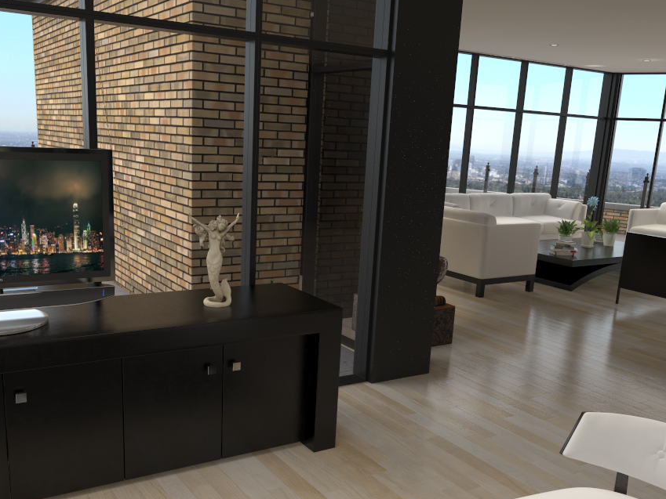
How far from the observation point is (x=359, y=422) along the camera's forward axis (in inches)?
150

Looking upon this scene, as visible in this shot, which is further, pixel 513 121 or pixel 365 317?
pixel 513 121

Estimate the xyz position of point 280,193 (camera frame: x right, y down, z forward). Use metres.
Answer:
(-0.30, -0.31, 3.96)

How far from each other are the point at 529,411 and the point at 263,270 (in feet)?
5.89

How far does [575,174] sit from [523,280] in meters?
4.65

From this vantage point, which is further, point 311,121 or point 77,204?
point 311,121

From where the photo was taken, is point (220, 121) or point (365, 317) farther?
point (365, 317)

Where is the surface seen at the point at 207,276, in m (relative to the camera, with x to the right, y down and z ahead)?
(-0.69, 0.15, 3.79)

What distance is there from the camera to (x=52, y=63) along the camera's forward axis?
10.5 ft

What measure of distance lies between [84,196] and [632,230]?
28.5 feet

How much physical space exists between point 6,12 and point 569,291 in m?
6.29

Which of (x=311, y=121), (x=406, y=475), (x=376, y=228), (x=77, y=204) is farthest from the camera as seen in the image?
(x=376, y=228)

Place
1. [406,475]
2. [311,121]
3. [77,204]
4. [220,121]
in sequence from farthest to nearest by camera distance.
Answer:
[311,121] > [220,121] > [406,475] > [77,204]

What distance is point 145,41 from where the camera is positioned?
3.43 metres

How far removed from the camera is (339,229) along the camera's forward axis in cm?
423

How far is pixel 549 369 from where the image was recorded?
4929 mm

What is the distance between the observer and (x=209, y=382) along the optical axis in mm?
3117

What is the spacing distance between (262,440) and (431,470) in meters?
0.83

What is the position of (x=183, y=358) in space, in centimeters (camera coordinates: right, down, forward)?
(-66, 48, 303)

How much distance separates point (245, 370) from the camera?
3.21m

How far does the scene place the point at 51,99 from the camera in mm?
3230

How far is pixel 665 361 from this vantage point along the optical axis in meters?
5.27

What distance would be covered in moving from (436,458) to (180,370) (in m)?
1.36
